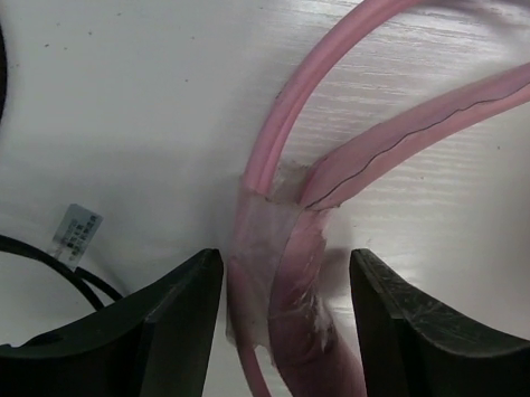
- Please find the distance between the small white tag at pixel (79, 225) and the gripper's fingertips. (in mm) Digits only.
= 68
